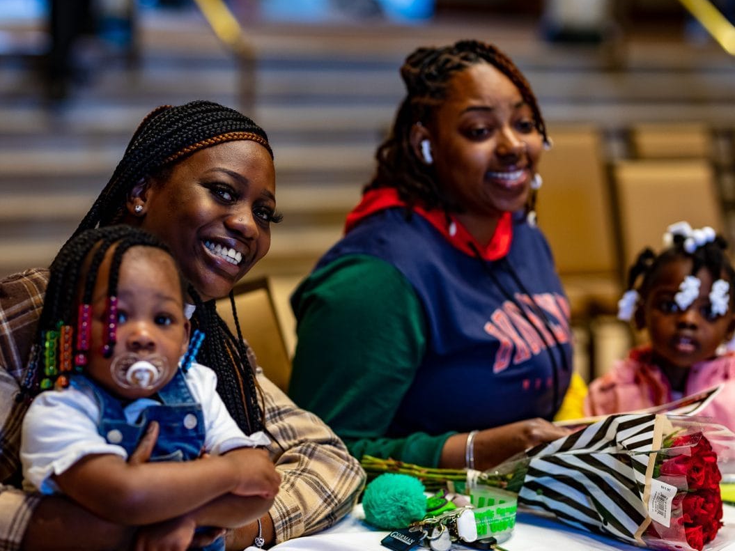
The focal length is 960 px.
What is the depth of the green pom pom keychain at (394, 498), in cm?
155.0
